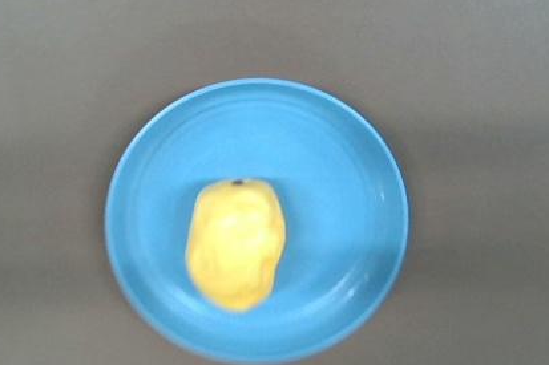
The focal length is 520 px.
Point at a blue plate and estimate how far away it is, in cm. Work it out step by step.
Location: (282, 133)
Endpoints: (105, 220), (407, 220)
Apparent size = 407 - 105 = 302 px
Actual size ≈ 19.8 cm
Depth = focal length * actual size / apparent size = 520 * 19.8 / 302 = 34.1 cm
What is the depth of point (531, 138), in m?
0.34
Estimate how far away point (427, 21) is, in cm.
31.8
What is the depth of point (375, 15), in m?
0.32
